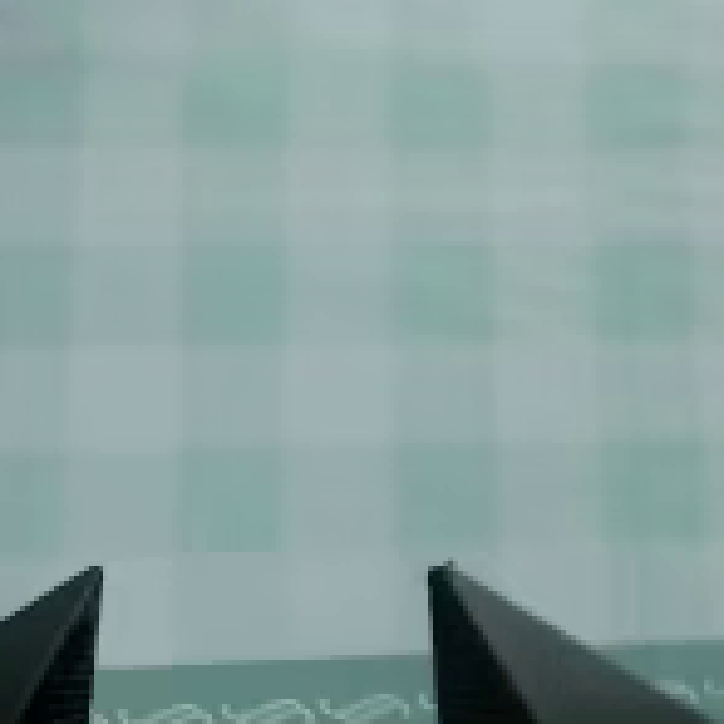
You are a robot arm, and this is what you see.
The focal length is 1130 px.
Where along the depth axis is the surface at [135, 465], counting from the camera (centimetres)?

41.4 centimetres

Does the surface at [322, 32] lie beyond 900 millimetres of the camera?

No

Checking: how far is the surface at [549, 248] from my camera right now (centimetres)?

46.2 centimetres

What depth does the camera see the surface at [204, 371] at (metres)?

0.426 metres

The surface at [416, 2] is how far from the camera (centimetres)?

47.2 centimetres

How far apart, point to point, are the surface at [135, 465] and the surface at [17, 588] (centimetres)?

6.1 centimetres

